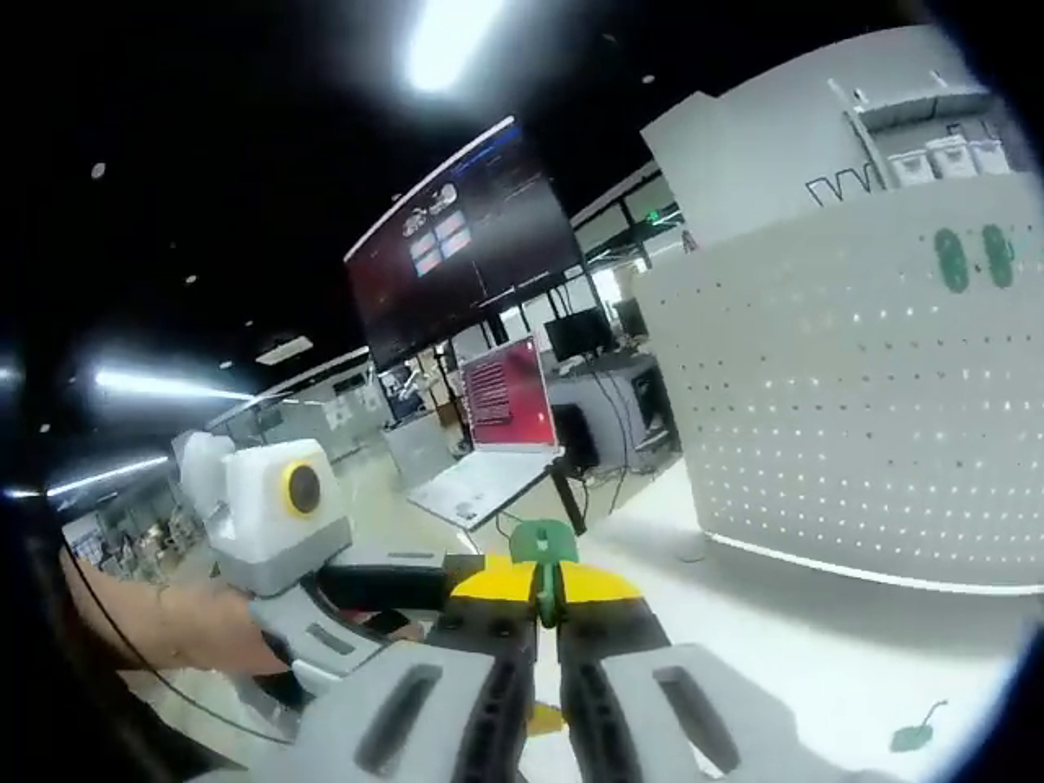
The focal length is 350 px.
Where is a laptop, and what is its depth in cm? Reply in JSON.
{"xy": [506, 390], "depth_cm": 77.1}
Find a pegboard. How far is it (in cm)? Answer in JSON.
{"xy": [836, 406], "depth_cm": 22.5}
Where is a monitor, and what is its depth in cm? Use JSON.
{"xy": [480, 229], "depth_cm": 58.7}
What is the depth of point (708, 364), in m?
0.34
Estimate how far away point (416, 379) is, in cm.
461.3
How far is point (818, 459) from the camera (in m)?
0.26
